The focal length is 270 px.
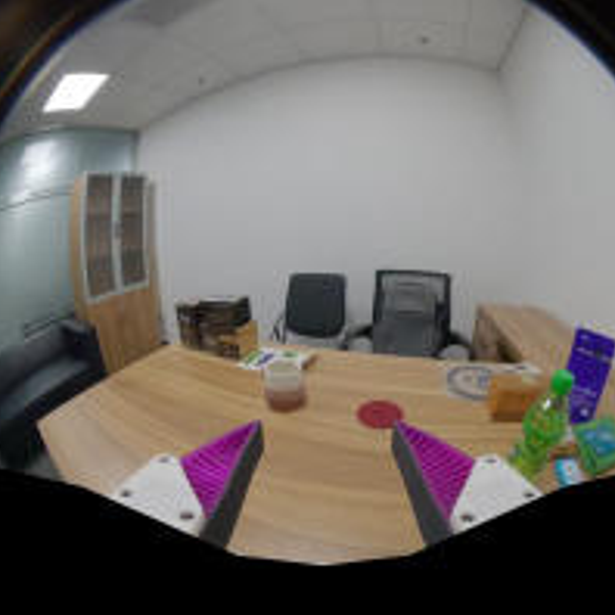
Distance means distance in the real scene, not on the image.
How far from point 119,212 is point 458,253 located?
8.929ft

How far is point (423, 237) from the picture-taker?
1547mm

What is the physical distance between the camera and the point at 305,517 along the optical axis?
26.6 cm

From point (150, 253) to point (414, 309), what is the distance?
8.042 ft

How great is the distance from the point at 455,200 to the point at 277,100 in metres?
1.493

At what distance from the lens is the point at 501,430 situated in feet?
1.196

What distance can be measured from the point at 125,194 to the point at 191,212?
0.736 m

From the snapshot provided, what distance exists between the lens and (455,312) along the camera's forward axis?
158.3cm

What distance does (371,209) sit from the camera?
1624 millimetres

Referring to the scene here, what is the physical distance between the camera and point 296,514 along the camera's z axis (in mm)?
271

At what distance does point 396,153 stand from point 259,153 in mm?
993

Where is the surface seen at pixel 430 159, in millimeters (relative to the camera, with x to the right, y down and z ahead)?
(752, -942, 1395)

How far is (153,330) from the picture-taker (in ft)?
8.099

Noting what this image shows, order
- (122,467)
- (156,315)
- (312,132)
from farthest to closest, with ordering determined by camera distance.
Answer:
(156,315) → (312,132) → (122,467)

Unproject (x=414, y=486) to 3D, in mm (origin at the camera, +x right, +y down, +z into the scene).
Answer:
(43, 73, 87)

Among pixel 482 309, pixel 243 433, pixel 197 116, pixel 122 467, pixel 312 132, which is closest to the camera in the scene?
pixel 243 433

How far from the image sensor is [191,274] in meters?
2.296

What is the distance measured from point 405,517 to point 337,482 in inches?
4.41

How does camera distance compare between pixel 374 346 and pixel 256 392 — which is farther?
pixel 374 346

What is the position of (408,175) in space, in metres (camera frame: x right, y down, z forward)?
(0.618, -0.839, 1.477)

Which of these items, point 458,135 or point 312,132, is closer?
point 458,135

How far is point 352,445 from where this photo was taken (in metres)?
0.399
